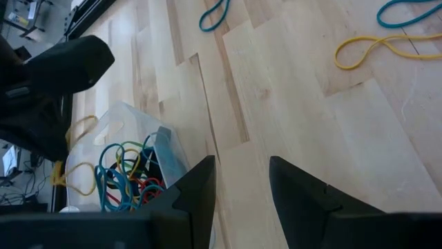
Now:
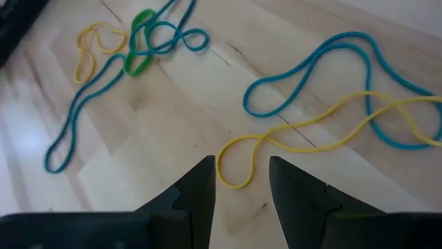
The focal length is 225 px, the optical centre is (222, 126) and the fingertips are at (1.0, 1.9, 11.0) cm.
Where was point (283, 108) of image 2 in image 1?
[408, 24]
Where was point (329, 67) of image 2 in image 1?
out of view
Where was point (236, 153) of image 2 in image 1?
[354, 48]
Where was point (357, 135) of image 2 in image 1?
out of view
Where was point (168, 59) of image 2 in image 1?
out of view
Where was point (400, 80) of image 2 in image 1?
out of view
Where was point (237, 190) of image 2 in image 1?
[343, 70]
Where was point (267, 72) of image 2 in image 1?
out of view
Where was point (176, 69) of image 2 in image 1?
out of view
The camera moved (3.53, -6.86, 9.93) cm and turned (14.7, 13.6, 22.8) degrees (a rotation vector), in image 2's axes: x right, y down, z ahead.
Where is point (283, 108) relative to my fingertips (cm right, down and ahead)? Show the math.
Same point in image 1: (408, 24)
Lens distortion: small
Without the rotation = (408, 24) rotated by (-14.7, -13.6, -22.8) degrees = (290, 54)
Shift in y = 54 − 108 = -54 px
Pixels from centre = 54 − 126 = -72 px
Depth = (focal length × move down − pixels from centre × move ahead) / shift = (225 × (-6.86) − (-72) × 9.93) / (-54) = (-1543.5 − (-714.96)) / (-54) = -828.54 / (-54) = 15.3 cm
Right of the camera = (x − centre x) × depth / focal length = (283 − 222) × 15.3 / 225 = 4.1 cm
Down from the camera = (y − centre y) × depth / focal length = (108 − 126) × 15.3 / 225 = -1.2 cm
Offset = (right, down, depth) − fingertips = (4.1, -1.2, 15.3) − (1.0, 1.9, 11.0) = (3.1, -3.1, 4.3) cm
If I closed now, would that point be between the fingertips? no
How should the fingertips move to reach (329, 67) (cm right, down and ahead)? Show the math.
Same point in image 1: out of view, so can't triangulate
Depth by eye ≈ 14.0 cm
Right of the camera = (x − centre x) × depth / focal length = (329 − 222) × 14.0 / 225 = 6.7 cm
Down from the camera = (y − centre y) × depth / focal length = (67 − 126) × 14.0 / 225 = -3.7 cm
Offset = (right, down, depth) − fingertips = (6.7, -3.7, 14.0) − (1.0, 1.9, 11.0) = (5.7, -5.6, 3.0) cm
If I closed now, would that point be between the fingertips? no
